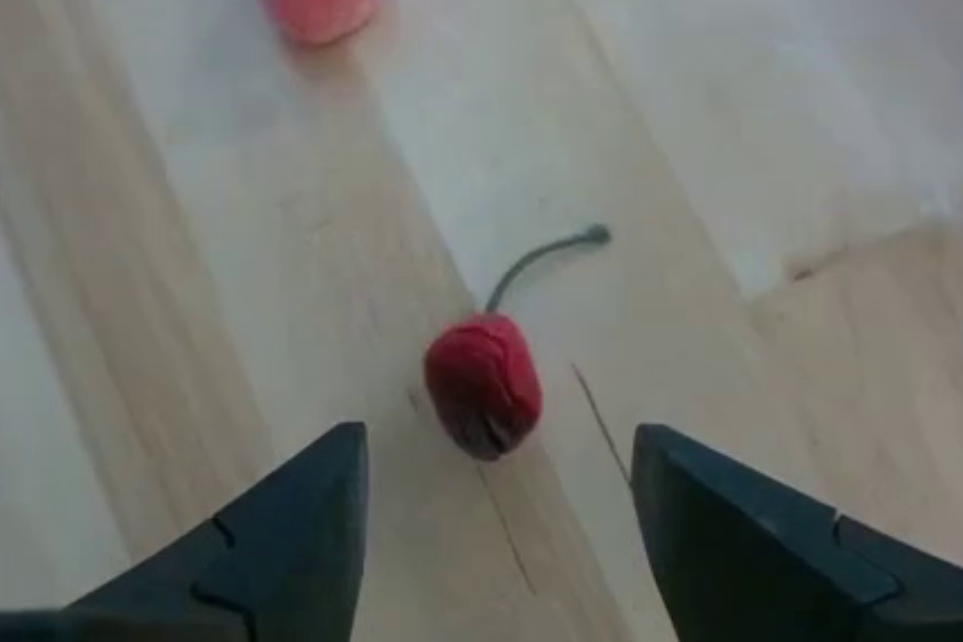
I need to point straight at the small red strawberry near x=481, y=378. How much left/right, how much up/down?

0.6 centimeters left, 0.7 centimeters up.

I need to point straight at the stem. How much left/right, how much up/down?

1.7 centimeters right, 2.5 centimeters up.

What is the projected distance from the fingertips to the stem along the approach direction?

4.0 centimeters.

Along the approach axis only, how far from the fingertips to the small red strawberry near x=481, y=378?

1.3 centimeters.

